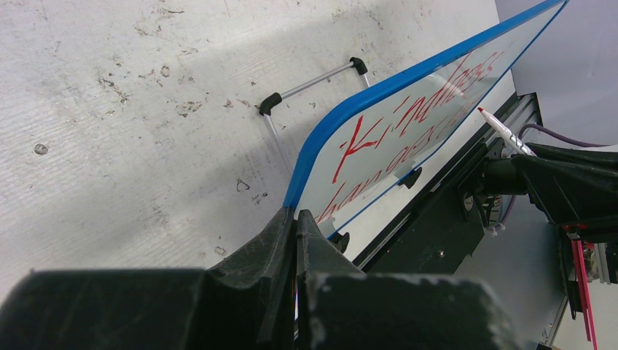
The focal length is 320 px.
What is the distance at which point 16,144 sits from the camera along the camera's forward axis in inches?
7.55

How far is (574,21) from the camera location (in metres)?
0.593

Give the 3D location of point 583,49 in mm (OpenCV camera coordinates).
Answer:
(535, -250, 604)

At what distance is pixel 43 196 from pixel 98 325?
0.226 m

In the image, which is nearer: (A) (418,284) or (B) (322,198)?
(A) (418,284)

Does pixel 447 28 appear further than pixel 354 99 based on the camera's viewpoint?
Yes

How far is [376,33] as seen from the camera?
397mm

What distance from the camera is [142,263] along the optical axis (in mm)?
234

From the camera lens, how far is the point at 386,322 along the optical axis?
0.098 ft

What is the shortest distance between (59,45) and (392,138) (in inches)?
8.82

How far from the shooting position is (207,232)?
26.3cm

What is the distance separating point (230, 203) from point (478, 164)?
44.5 cm

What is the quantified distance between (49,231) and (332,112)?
0.203m

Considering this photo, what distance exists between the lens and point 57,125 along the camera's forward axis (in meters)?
0.204

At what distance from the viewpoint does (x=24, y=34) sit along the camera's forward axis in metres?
0.195

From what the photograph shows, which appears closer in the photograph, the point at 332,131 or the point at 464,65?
the point at 332,131

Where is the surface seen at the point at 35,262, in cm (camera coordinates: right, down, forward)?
(-17.1, 5.3, 19.6)
